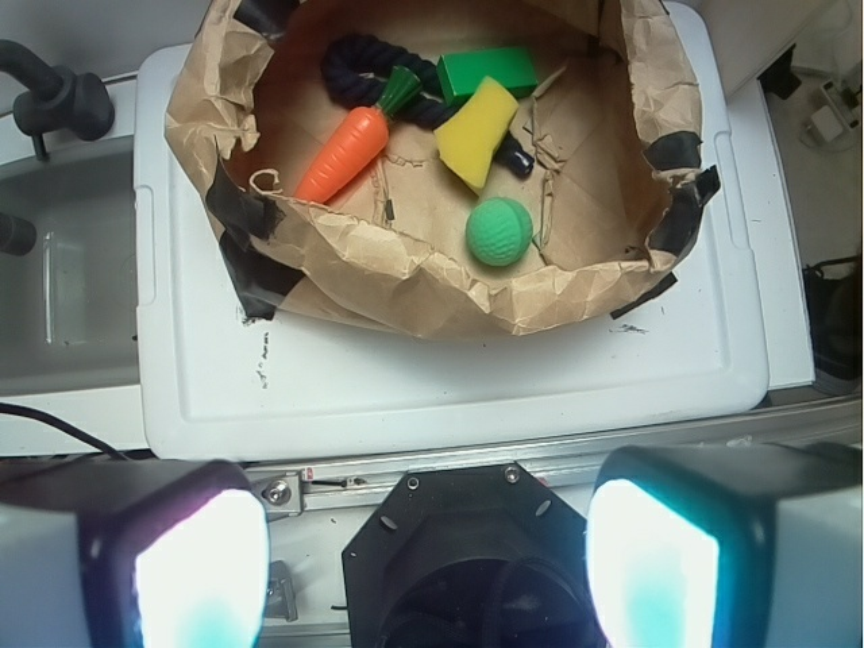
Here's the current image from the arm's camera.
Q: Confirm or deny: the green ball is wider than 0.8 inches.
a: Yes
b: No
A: a
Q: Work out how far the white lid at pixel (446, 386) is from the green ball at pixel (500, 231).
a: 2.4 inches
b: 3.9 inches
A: b
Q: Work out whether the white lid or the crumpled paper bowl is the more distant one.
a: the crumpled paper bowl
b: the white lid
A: b
